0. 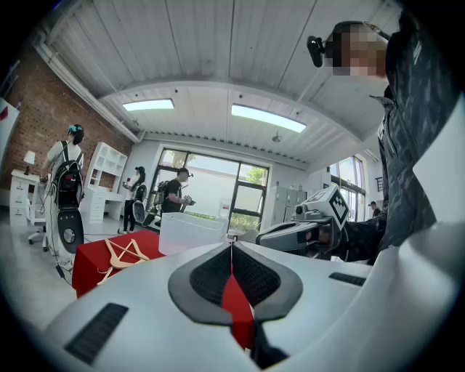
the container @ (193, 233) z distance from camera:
0.53 m
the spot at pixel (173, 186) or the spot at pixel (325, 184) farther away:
The spot at pixel (325, 184)
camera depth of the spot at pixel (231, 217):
3.32 m
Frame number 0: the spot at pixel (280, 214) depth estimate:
2.61 m
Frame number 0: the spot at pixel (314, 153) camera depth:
2.64 m
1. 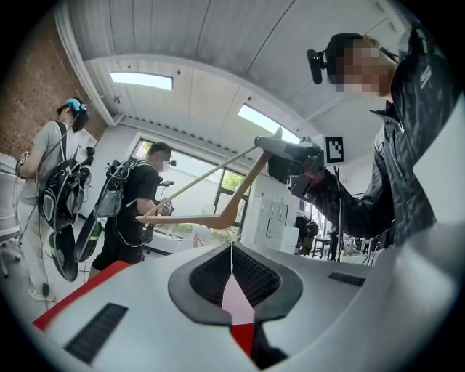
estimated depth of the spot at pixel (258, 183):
3.38 m
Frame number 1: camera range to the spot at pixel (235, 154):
3.06 m
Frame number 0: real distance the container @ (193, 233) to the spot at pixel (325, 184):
4.64 m
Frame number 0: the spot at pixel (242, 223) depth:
3.33 m
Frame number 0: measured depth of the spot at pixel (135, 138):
2.71 m
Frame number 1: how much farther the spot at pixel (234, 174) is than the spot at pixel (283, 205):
0.45 m
